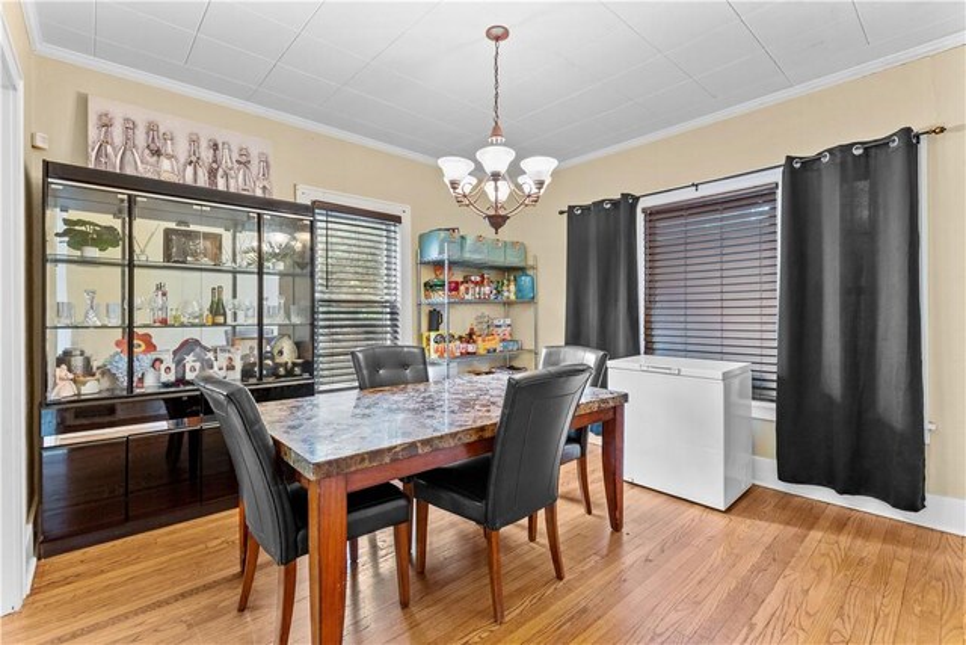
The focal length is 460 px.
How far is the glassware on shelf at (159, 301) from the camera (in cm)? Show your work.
Opposite edges: (159, 282), (159, 325)
True size ≈ 26.0 cm
Size in the image = 325 - 282 = 43 px
Depth = focal length * true size / size in the image = 460 * 26.0 / 43 = 278.1 cm
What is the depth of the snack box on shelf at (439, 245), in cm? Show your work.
Opposite edges: (418, 245), (462, 245)
True size ≈ 37.1 cm
Size in the image = 462 - 418 = 44 px
Depth = focal length * true size / size in the image = 460 * 37.1 / 44 = 387.9 cm
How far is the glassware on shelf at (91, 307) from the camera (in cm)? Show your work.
Opposite edges: (92, 289), (92, 326)
True size ≈ 20.1 cm
Size in the image = 326 - 289 = 37 px
Depth = focal length * true size / size in the image = 460 * 20.1 / 37 = 249.9 cm
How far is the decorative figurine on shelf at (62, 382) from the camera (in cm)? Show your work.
Opposite edges: (63, 364), (63, 398)
True size ≈ 17.2 cm
Size in the image = 398 - 364 = 34 px
Depth = focal length * true size / size in the image = 460 * 17.2 / 34 = 232.7 cm
